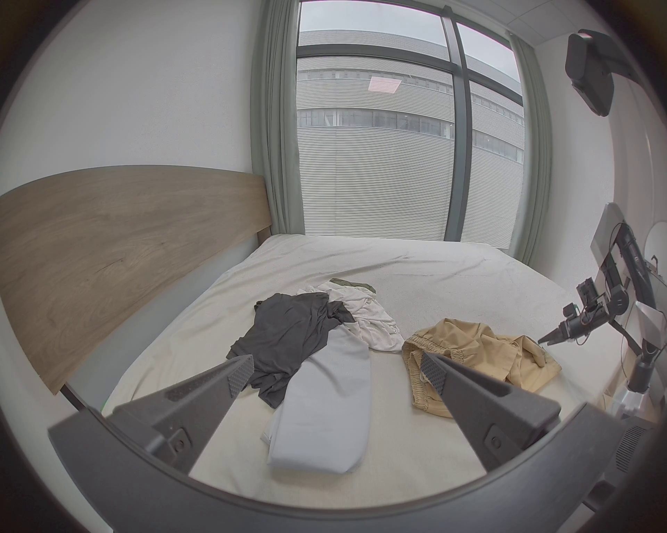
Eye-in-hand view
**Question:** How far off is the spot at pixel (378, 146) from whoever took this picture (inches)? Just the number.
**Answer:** 50.3

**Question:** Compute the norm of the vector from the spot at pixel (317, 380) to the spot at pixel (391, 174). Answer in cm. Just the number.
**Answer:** 153.9

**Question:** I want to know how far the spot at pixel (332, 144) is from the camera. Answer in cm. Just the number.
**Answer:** 128.1

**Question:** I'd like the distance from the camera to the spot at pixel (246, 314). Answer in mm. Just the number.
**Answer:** 515

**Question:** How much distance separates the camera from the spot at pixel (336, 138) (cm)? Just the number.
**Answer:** 125.9

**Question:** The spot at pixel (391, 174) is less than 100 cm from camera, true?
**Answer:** No

